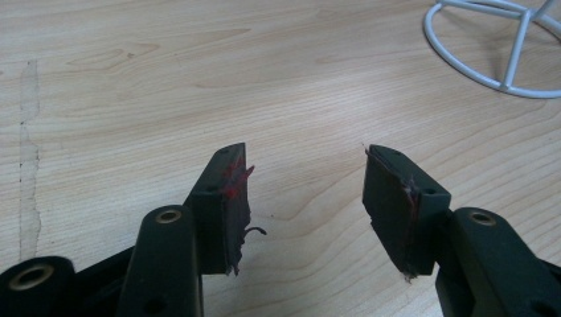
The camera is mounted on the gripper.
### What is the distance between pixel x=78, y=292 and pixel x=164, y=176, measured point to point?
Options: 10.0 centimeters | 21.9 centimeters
10.0 centimeters

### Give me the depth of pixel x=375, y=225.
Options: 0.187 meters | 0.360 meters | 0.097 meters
0.097 meters

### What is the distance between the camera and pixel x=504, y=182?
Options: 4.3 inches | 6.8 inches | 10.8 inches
6.8 inches

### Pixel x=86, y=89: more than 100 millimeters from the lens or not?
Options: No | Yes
Yes

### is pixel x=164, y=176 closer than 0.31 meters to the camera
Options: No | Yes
Yes

